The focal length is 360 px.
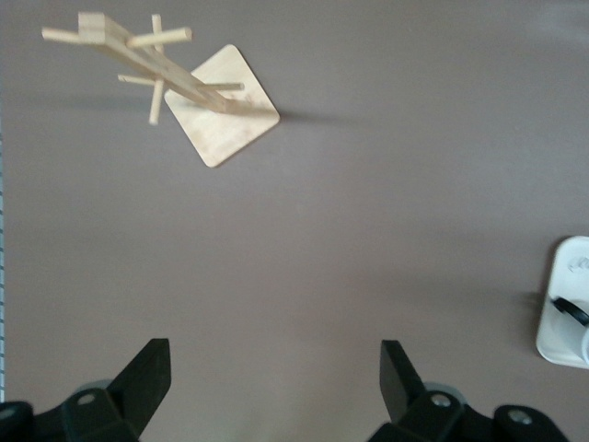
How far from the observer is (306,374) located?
683mm

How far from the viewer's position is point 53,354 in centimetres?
75.3

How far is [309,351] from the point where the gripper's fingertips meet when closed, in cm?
54.3

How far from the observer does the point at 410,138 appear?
0.607 metres

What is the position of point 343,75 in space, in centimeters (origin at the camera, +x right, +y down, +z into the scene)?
(7.9, -25.6, 60.8)

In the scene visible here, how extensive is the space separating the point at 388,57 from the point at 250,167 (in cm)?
30.1

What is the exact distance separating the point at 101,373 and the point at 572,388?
902mm

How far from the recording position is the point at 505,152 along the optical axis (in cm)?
58.9

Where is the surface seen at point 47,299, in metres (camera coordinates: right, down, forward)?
(-0.523, 0.156, 0.739)

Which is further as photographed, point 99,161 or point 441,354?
point 99,161

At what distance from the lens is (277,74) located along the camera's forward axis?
62.2 cm

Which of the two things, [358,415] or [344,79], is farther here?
[358,415]

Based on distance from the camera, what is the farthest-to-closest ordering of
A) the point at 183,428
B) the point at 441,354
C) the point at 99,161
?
the point at 183,428 → the point at 99,161 → the point at 441,354

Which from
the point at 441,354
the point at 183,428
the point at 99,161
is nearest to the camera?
the point at 441,354

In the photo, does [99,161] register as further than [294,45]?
Yes

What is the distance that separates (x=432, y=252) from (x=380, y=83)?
30.5 cm

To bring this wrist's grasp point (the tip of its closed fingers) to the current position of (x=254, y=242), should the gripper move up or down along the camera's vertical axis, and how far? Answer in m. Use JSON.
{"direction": "up", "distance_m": 0.029}

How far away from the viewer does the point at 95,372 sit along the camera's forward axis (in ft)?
2.445

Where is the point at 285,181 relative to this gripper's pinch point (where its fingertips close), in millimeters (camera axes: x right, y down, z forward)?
(-11, -140, 480)

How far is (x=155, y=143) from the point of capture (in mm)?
668

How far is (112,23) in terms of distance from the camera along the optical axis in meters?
0.318

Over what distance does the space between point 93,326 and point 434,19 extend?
0.860 meters

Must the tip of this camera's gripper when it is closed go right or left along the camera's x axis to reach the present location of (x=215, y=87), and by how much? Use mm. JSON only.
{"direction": "left", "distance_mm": 101}

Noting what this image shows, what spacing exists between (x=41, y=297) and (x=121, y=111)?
0.424 m

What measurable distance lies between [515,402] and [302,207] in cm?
52.1

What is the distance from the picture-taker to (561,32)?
55.7 cm

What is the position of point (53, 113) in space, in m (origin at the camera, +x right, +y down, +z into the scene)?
(-0.474, -0.217, 0.688)
